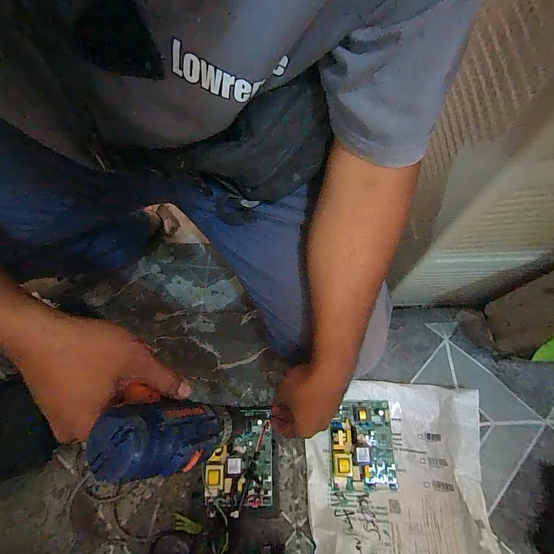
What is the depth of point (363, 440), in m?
0.465
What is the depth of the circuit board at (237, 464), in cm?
47.0
